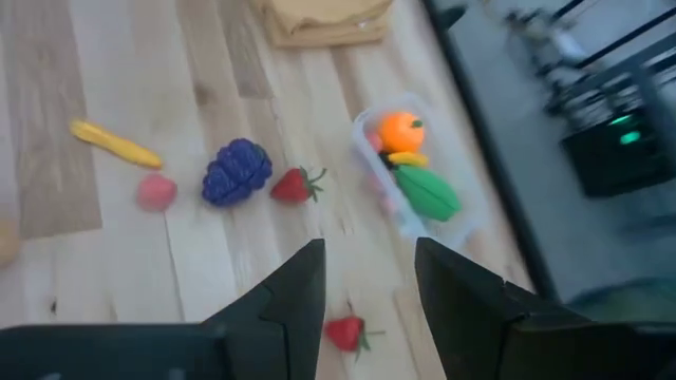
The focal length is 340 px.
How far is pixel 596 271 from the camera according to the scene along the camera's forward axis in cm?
216.3

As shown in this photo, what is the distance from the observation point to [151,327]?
0.117 ft

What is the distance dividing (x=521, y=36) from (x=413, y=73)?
2851 mm

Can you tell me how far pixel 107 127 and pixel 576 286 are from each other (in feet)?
7.933

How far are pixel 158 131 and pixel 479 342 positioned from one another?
0.312 m

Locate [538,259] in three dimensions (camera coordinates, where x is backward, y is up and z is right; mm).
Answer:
(-488, -95, 284)

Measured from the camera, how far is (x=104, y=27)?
30.8cm

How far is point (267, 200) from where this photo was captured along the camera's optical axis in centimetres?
33.3

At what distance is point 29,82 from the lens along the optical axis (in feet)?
0.873

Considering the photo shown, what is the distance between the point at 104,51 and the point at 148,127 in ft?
0.261

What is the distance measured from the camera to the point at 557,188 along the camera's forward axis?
2.265 meters

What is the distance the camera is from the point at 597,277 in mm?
2152

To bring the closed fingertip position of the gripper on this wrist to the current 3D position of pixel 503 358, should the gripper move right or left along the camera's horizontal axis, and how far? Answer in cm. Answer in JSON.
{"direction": "right", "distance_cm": 1.8}

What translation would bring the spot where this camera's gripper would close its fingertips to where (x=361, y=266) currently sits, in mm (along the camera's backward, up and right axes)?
(-252, -59, 13)

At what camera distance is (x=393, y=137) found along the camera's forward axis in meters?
0.393

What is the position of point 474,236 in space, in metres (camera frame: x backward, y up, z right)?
(-0.464, -0.060, 0.184)

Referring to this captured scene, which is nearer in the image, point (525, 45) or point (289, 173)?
point (289, 173)

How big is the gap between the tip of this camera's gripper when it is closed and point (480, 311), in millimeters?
45

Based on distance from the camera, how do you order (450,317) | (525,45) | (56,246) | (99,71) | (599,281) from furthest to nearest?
1. (525,45)
2. (599,281)
3. (99,71)
4. (56,246)
5. (450,317)

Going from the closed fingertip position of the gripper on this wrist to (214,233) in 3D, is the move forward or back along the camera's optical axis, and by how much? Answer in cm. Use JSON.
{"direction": "forward", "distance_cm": 19.0}

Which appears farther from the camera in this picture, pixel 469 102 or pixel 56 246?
pixel 469 102

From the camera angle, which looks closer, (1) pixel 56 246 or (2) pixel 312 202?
(1) pixel 56 246

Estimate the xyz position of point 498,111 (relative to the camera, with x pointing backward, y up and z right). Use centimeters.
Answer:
(-222.6, 52.8, 103.4)

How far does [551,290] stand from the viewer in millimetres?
480

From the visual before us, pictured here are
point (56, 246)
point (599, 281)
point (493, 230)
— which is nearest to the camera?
point (56, 246)

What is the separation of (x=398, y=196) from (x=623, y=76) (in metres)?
3.009

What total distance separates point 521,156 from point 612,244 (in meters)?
0.966
